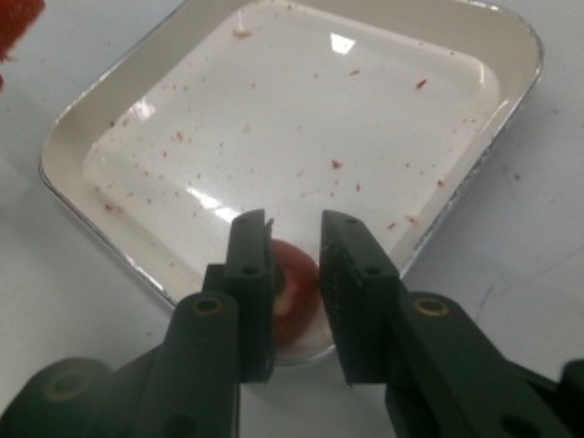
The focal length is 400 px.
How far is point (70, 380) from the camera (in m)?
0.06
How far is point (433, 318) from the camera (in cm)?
6.4
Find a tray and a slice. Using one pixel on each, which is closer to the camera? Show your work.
Tray: pixel (513, 37), depth: about 13.5 cm
Slice: pixel (292, 294), depth: about 9.3 cm
Comparison: 9.3 < 13.5
Closer: slice
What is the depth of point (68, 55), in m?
0.23
